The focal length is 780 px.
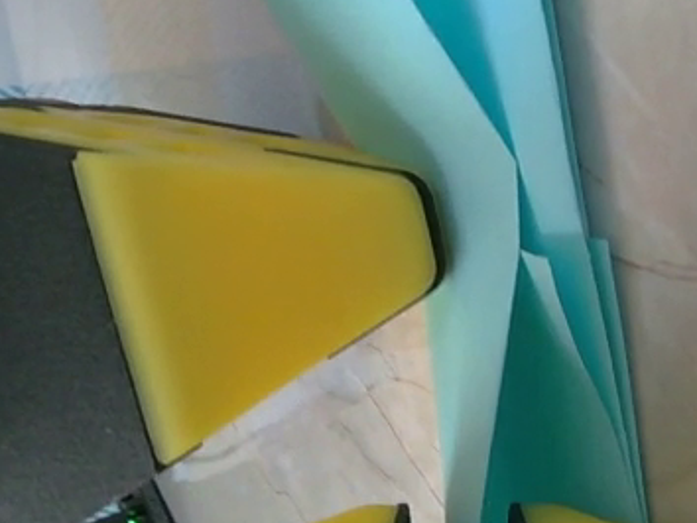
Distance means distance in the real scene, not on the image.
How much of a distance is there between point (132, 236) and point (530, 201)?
0.042 meters

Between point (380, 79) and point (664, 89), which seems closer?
point (664, 89)

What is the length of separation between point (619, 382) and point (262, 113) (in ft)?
0.330

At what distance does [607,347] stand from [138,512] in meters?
0.433

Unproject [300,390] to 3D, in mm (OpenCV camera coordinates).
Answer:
(-11, 29, 180)

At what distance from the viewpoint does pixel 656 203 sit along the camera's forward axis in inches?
2.73

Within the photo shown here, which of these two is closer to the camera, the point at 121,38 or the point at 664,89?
the point at 664,89

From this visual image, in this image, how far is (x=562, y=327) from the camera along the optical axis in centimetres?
8.0

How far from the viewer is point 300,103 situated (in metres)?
0.139

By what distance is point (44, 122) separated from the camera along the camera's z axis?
0.105m

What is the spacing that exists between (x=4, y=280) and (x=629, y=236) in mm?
67

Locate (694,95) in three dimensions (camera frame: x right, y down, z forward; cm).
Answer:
(2.9, -1.4, 6.2)

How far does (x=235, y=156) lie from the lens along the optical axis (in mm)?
94

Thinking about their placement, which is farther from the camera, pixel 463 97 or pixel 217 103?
pixel 217 103

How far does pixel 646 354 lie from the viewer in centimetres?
7.5

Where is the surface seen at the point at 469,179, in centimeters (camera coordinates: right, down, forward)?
(1.4, -0.9, 8.8)

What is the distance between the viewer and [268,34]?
144mm

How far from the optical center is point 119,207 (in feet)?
0.276

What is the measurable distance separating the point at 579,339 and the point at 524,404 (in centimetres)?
1.4

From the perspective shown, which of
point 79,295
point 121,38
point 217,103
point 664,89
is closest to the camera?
point 664,89

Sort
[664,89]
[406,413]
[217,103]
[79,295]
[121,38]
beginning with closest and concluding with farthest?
[664,89]
[79,295]
[406,413]
[217,103]
[121,38]

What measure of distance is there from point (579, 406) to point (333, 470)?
0.101 m

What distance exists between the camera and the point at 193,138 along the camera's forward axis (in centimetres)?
11.0
